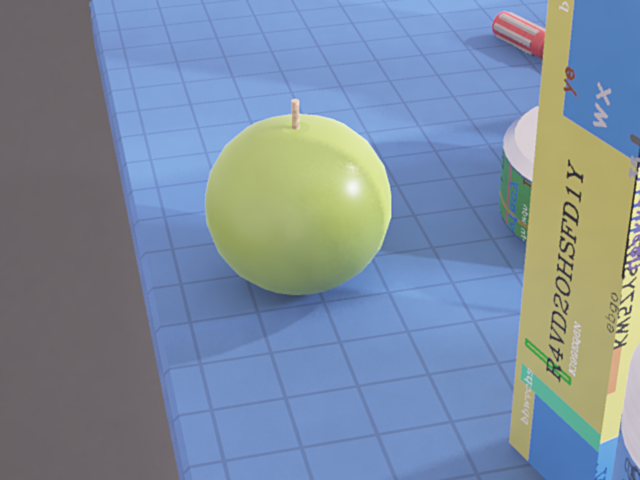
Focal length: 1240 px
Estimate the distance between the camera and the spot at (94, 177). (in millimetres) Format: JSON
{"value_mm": 2194}
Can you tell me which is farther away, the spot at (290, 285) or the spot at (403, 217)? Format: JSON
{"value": "spot at (403, 217)"}
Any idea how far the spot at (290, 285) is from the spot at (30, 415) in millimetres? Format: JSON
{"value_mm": 1315}
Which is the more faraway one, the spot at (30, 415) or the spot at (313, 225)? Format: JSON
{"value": "spot at (30, 415)"}
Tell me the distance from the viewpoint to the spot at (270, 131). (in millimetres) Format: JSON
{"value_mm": 419}
